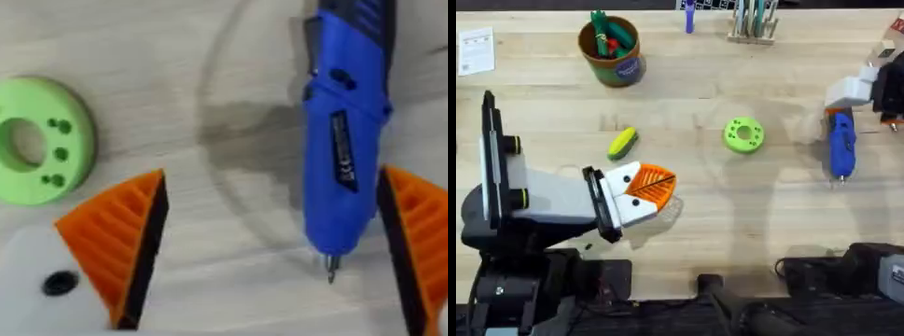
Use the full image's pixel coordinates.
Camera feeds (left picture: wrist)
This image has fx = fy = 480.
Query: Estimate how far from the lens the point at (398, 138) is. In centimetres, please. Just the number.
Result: 31.9
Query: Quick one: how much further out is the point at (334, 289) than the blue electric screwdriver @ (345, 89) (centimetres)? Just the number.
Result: 7.5
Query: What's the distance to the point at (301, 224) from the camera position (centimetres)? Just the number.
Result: 34.3
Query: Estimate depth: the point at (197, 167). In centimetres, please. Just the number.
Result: 34.4
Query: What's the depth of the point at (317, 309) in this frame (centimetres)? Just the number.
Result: 35.8
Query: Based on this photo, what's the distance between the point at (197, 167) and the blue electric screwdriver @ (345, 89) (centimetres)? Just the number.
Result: 12.2
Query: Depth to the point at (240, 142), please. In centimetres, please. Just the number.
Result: 33.5
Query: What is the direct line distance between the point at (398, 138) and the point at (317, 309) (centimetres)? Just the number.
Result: 14.2
